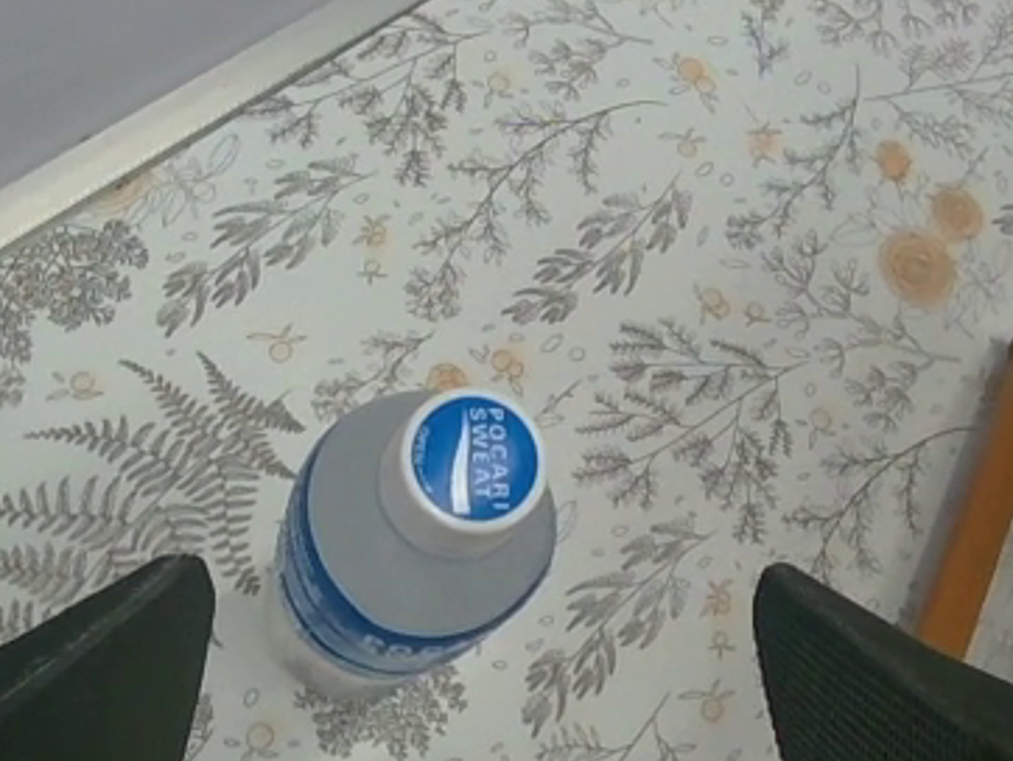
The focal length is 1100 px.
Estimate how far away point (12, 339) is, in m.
0.400
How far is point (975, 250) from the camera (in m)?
0.516
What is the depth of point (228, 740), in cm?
37.8
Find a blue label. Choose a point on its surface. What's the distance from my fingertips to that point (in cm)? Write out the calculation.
Where the fingertips would meet: at (474, 582), depth ≈ 14.9 cm
Blue label: at (471, 454), depth ≈ 20.8 cm
Forward = object depth - fingertip depth = 20.8 - 14.9 = 5.9 cm
Right of the fingertips ≈ -0.1 cm
Down from the fingertips ≈ -1.7 cm
Straight-line distance = sqrt(forward^2 + right^2 + down^2) = sqrt(5.9^2 + (-0.1)^2 + (-1.7)^2) = 6.1 cm
